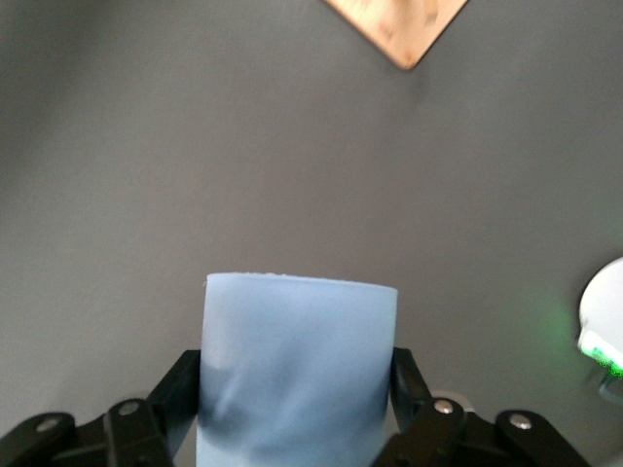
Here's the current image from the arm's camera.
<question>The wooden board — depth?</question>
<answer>Maybe 17.6 inches.</answer>
